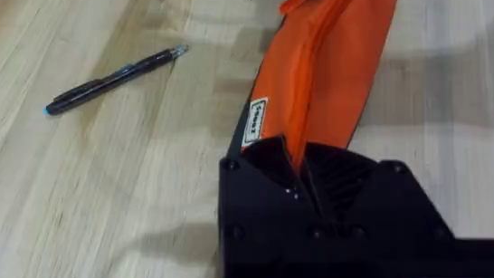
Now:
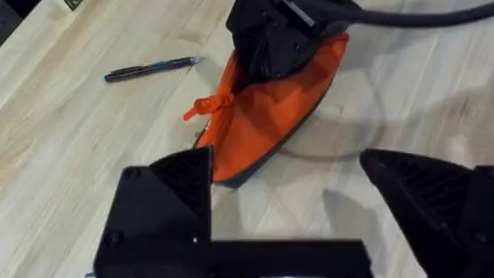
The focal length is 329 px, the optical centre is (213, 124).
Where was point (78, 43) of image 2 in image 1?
out of view
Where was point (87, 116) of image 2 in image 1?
[33, 174]
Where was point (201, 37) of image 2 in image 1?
[173, 20]
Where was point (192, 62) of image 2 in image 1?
[174, 56]
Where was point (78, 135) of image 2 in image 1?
[26, 209]
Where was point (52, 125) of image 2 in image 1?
out of view
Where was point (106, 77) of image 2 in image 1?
[48, 108]
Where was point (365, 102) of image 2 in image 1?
[428, 49]
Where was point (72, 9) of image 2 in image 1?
out of view
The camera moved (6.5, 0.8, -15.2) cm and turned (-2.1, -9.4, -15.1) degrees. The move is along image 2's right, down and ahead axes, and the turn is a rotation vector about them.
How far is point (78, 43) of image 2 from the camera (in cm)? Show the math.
Same point in image 1: out of view, so can't triangulate
Estimated depth: about 51.9 cm
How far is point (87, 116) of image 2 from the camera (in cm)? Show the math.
Same point in image 1: (33, 174)
Lens distortion: small
With the camera's turn undone = (33, 174) rotated by (2.1, 9.4, 15.1) degrees = (93, 121)
Disparity in x = 93 - 87 = 6 px, too small to triangulate
Estimated depth: about 46.6 cm
